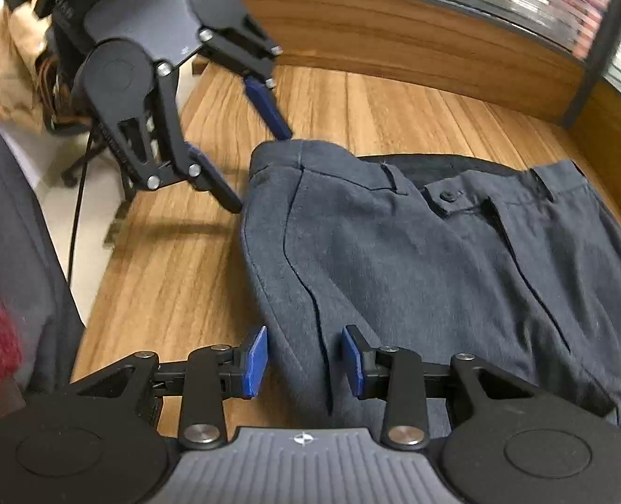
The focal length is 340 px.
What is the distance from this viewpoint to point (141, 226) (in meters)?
0.244

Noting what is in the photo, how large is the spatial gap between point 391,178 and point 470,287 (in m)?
0.101

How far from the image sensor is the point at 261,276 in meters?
0.170

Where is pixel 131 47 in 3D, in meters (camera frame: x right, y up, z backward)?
(-0.086, 0.099, -0.128)

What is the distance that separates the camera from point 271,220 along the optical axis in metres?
0.207

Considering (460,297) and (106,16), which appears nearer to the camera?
(106,16)

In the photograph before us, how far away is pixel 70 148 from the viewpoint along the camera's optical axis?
1.315 metres

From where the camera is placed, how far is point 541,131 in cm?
44.1

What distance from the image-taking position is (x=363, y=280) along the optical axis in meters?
0.207

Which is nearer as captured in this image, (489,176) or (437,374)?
(437,374)

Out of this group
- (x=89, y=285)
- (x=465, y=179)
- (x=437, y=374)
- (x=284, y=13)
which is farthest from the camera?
(x=89, y=285)

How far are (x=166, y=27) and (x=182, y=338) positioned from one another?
0.592 feet

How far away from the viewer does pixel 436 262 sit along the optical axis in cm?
22.9

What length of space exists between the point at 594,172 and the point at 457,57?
295 mm

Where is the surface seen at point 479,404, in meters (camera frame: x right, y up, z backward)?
(0.037, -0.033, -0.063)

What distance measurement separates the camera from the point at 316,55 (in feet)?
1.411

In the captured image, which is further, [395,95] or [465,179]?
[395,95]

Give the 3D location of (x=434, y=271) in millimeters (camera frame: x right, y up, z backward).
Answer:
(86, -13, -226)

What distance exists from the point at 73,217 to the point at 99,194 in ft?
0.530

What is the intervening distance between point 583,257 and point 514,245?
3.46 inches

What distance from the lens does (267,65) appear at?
0.194 m

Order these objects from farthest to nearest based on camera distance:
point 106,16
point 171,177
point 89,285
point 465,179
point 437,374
point 89,285, point 465,179, point 171,177, point 106,16, point 437,374

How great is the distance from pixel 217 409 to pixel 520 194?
33.6 cm
